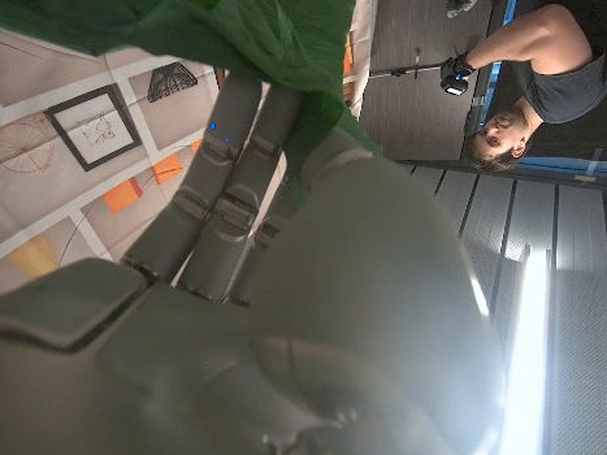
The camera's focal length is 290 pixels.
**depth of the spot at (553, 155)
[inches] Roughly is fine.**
71 inches

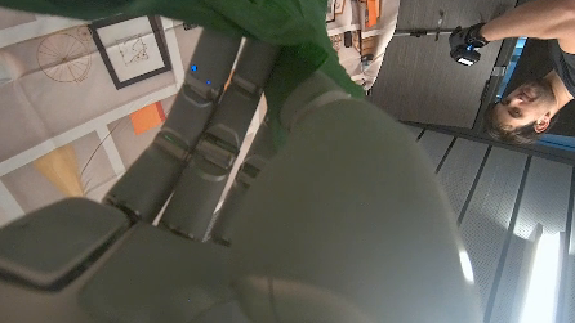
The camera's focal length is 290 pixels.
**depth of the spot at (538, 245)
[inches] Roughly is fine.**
51 inches

